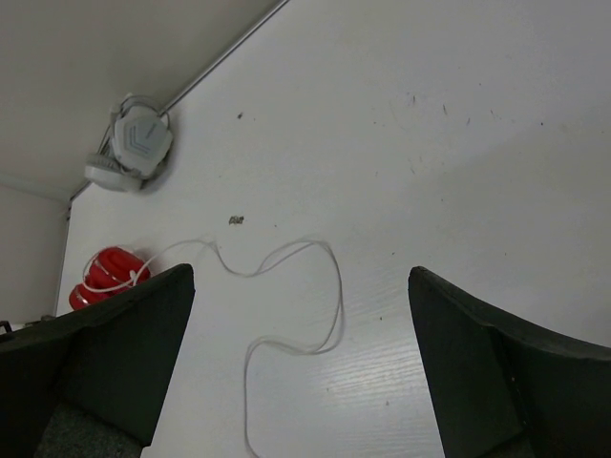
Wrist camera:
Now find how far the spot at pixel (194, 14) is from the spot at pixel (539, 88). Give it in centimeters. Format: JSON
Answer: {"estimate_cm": 53.7}
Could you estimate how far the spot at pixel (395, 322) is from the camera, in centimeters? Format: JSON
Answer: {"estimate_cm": 32.2}
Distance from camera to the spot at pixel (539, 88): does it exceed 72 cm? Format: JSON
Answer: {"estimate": false}
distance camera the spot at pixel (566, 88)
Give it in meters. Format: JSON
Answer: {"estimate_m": 0.288}
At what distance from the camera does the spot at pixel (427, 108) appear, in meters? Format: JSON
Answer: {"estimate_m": 0.360}
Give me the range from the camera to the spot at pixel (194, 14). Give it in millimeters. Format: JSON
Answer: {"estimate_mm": 603}
